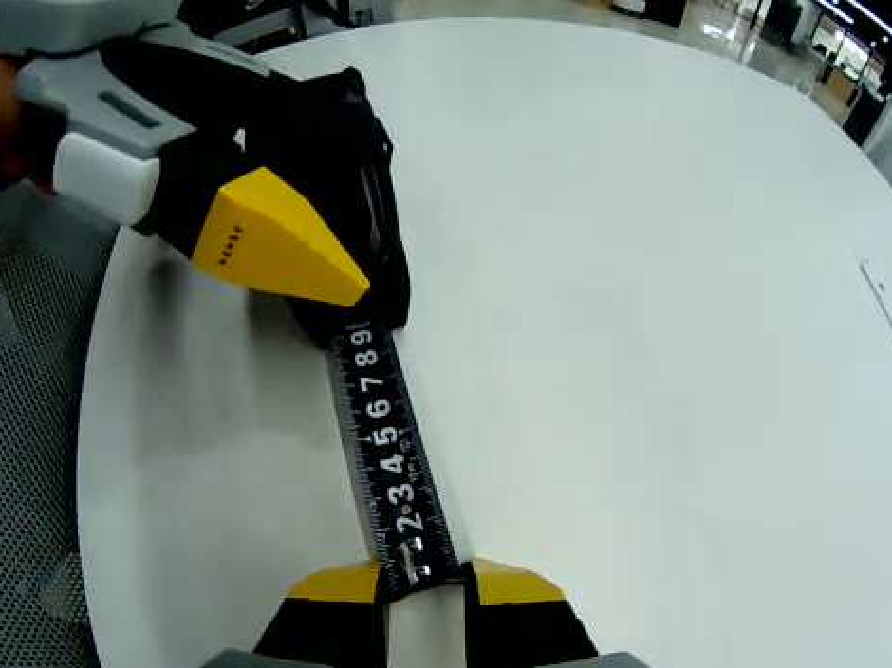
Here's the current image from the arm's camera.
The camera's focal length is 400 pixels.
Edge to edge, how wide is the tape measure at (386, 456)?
2.5 centimeters
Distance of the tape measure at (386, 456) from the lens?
12.8 centimeters
